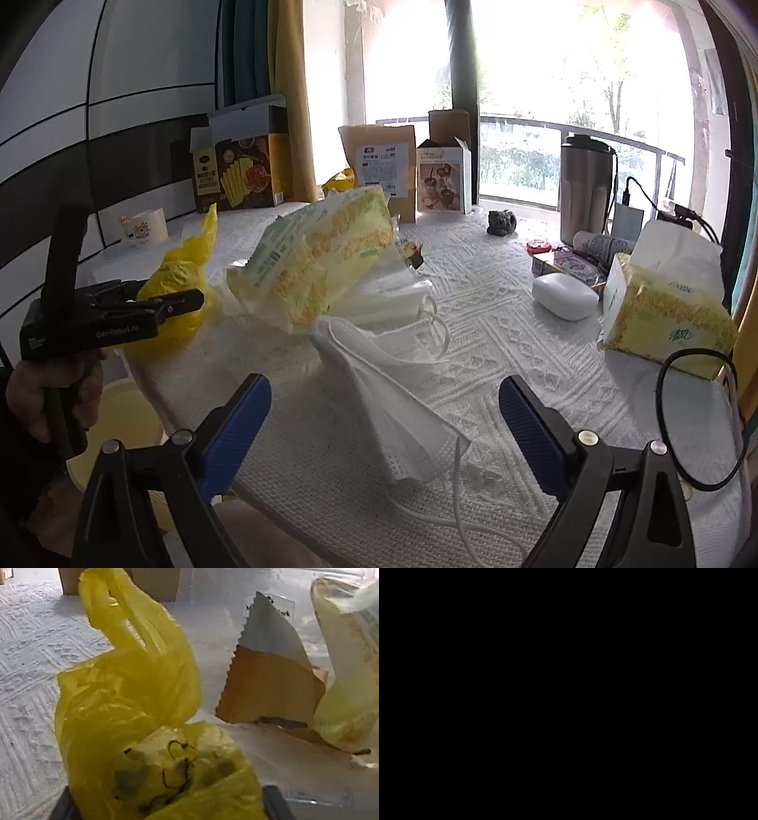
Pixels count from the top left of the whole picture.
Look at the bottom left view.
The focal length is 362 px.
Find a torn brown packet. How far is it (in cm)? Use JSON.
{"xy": [267, 675], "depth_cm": 17.4}
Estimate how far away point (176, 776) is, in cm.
8.8
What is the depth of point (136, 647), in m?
0.115
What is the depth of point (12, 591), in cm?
52.8
